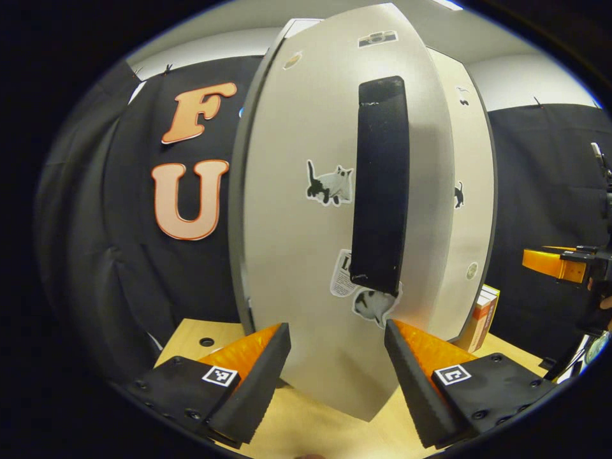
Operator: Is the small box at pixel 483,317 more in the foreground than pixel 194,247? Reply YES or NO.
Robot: YES
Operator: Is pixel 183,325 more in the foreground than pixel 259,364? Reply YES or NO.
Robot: NO
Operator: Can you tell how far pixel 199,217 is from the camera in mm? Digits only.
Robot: 622
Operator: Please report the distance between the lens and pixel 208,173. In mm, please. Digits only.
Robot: 597
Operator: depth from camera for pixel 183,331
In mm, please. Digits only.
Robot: 576
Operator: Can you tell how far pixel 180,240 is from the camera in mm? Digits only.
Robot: 623
